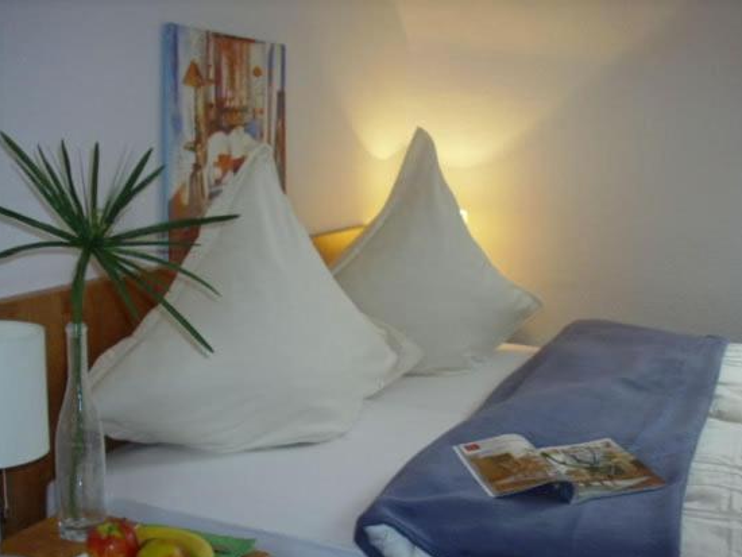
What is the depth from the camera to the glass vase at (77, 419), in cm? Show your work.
Edges: (80, 323), (80, 541)
Actual size parallel to the image plane ≈ 38.2 cm
Apparent size = 541 - 323 = 218 px
Focal length ≈ 930 px
Depth = focal length * actual size / apparent size = 930 * 38.2 / 218 = 163.0 cm
